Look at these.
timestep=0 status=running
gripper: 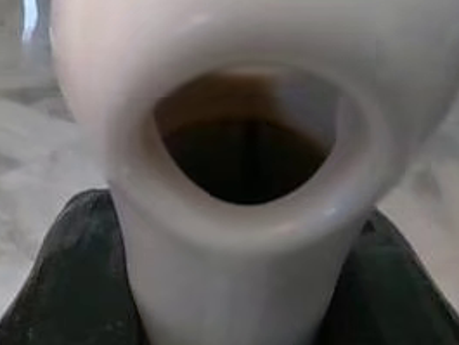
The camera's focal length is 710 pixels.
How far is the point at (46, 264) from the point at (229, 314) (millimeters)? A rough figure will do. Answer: 21 mm.
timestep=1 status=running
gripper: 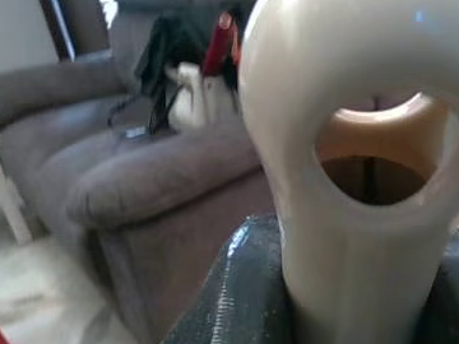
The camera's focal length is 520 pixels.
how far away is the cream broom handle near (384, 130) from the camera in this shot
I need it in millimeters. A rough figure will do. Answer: 67 mm.
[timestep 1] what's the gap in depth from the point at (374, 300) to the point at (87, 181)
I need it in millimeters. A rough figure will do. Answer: 901 mm.
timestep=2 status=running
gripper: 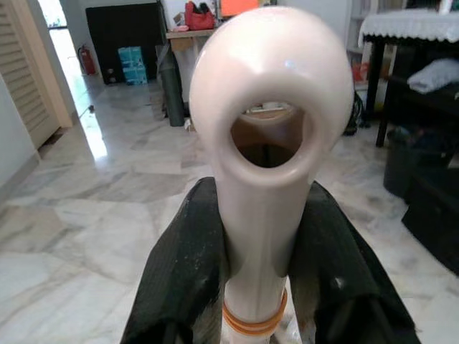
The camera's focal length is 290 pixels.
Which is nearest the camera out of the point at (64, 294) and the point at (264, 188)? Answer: The point at (264, 188).
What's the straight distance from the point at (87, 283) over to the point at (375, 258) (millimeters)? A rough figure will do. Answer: 1163 mm.
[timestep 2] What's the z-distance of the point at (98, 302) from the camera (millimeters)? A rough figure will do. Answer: 961 mm.
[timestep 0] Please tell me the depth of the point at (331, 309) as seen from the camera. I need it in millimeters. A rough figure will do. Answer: 74 mm.
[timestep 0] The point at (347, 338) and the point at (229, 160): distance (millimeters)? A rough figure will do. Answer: 22 mm.
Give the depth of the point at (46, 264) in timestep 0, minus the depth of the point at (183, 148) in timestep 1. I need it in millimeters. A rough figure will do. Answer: -929 mm.
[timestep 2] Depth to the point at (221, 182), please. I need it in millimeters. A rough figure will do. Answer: 63 mm.
